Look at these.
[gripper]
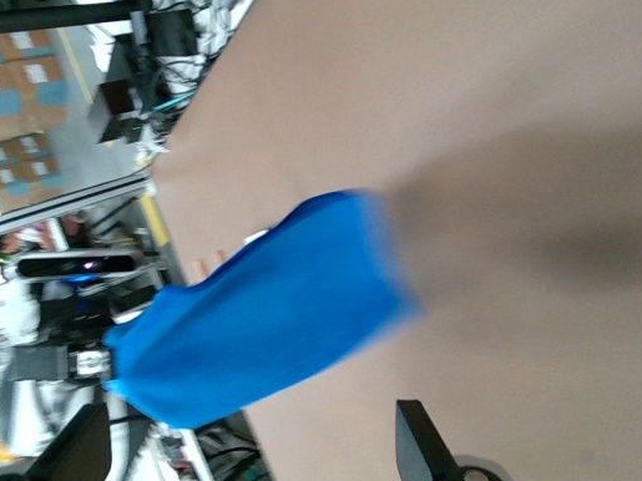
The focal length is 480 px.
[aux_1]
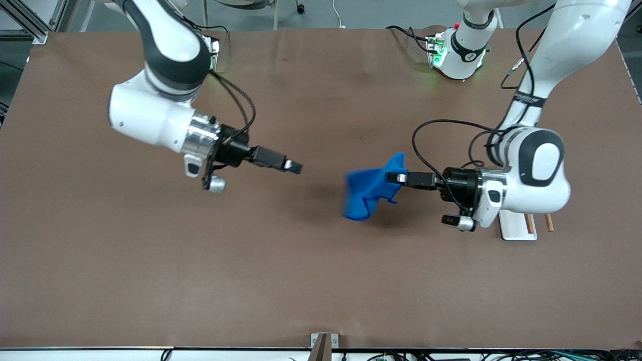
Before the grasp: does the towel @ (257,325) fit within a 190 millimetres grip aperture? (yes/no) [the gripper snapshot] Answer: Yes.
